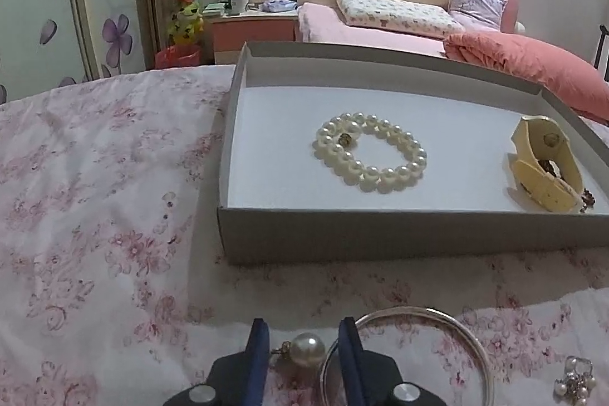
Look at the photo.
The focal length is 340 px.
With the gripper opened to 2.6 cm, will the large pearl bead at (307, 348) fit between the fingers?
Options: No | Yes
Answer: Yes
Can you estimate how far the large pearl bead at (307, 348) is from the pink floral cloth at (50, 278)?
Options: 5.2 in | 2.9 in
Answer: 5.2 in
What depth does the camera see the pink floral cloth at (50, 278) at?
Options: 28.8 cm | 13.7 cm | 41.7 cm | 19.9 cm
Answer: 13.7 cm
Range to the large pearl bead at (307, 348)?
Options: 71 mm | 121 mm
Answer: 121 mm
